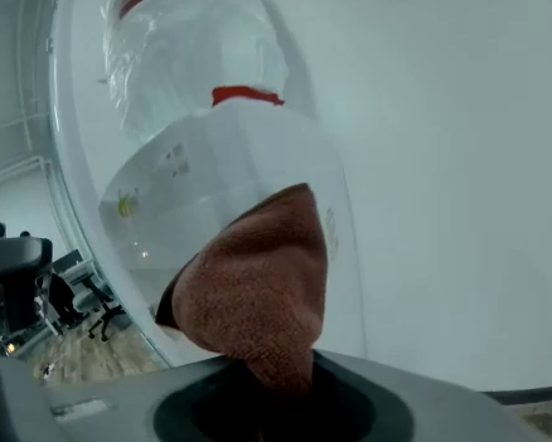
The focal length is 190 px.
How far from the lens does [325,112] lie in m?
0.318

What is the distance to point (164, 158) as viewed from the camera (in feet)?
0.375

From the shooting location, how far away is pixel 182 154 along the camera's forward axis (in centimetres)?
10.8

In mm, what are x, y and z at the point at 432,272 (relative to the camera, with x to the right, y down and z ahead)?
(308, 90, 295)

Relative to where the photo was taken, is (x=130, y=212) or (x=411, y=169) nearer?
(x=130, y=212)

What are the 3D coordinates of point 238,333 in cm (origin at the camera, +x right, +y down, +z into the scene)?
(-1.8, 5.2, 7.8)

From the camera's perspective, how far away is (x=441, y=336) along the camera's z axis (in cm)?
30.7

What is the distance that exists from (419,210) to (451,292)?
0.194 metres

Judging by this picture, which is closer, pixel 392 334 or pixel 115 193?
pixel 115 193

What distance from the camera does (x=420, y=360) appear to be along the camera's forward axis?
353mm

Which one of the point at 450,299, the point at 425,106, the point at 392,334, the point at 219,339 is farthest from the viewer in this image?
the point at 392,334

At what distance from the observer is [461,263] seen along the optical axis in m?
0.258

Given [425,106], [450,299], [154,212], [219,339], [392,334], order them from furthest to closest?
[392,334] → [450,299] → [425,106] → [154,212] → [219,339]

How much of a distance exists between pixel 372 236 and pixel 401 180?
0.384 feet

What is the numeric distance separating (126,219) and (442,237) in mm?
463

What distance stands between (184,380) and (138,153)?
150 millimetres

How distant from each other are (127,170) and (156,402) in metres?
0.165

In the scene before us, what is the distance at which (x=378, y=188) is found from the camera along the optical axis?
0.313m

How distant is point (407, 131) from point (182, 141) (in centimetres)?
31.8

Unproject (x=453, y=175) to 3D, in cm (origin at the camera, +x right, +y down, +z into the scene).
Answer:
(28.0, -8.5, 23.8)

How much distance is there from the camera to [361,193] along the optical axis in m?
0.333

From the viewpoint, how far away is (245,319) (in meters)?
0.081

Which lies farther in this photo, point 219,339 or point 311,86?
point 311,86
